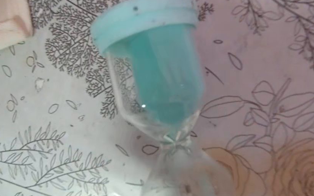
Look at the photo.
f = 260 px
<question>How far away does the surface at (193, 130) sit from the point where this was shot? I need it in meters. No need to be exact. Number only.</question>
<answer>0.12</answer>
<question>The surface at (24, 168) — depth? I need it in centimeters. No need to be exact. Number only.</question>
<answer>15</answer>
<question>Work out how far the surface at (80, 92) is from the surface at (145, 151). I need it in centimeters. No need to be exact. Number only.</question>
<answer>5</answer>
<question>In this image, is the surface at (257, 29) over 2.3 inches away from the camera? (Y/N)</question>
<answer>Y.</answer>
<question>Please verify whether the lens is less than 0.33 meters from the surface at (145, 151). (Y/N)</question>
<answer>Y.</answer>
